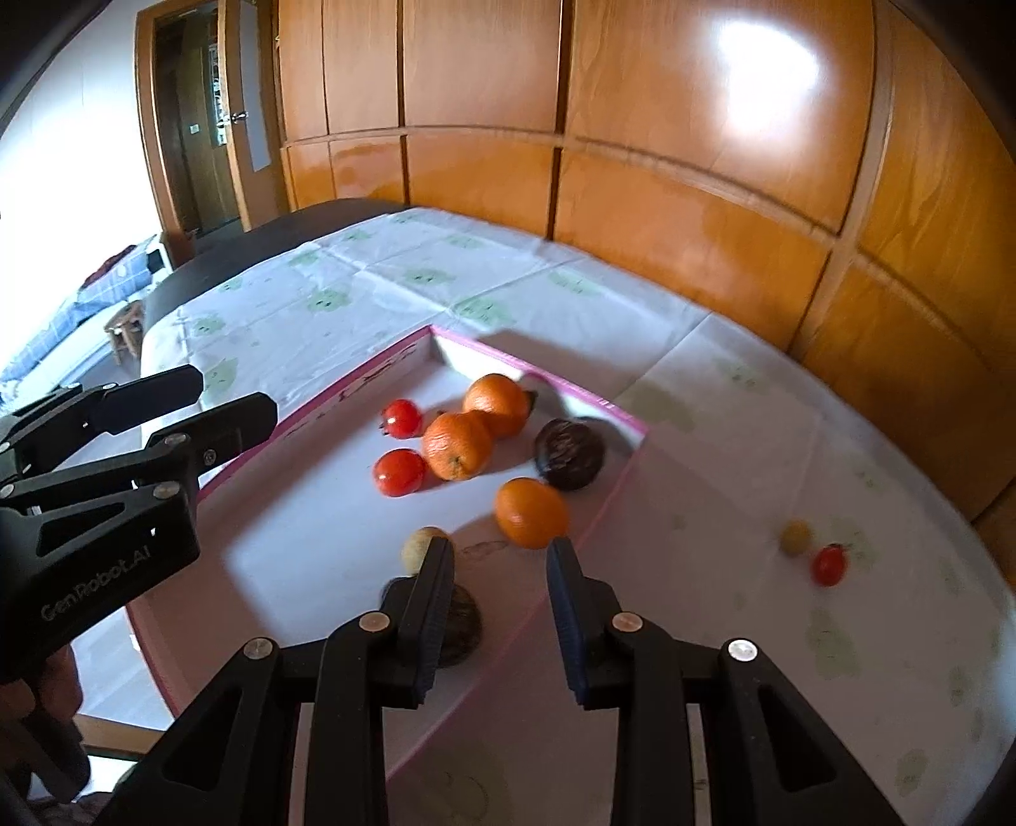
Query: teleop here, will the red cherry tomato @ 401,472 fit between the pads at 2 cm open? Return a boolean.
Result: false
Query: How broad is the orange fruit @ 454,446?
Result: 4.0 cm
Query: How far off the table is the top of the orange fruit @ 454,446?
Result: 3.9 cm
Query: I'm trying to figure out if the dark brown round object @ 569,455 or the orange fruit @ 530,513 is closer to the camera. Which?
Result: the orange fruit
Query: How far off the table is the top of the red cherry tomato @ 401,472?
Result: 2.8 cm
